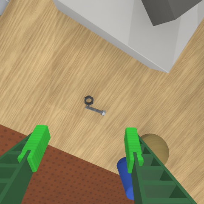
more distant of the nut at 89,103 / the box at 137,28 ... the nut
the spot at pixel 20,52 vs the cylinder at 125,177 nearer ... the spot at pixel 20,52
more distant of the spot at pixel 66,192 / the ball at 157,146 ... the spot at pixel 66,192
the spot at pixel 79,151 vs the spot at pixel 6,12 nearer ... the spot at pixel 6,12
